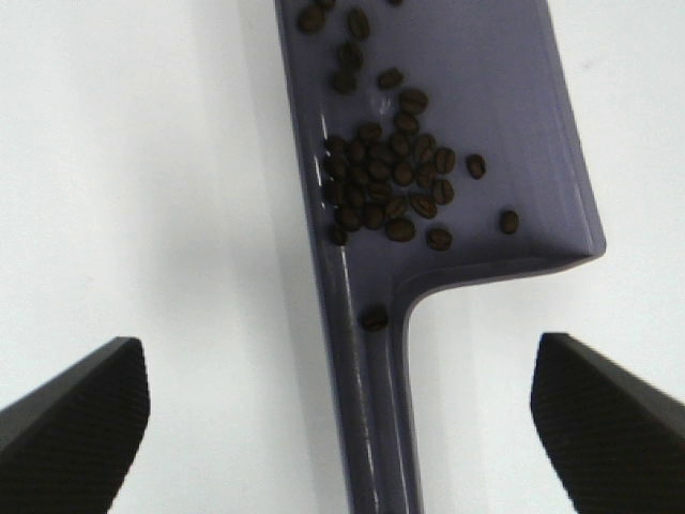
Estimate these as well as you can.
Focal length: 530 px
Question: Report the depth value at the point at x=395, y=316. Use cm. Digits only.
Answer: 20.9

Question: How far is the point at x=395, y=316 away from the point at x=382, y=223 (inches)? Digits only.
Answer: 1.5

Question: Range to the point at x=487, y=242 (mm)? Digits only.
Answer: 209

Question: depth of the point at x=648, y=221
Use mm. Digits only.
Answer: 216

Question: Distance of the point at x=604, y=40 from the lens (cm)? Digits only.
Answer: 20.4

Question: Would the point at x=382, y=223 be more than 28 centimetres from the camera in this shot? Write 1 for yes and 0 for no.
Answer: 0

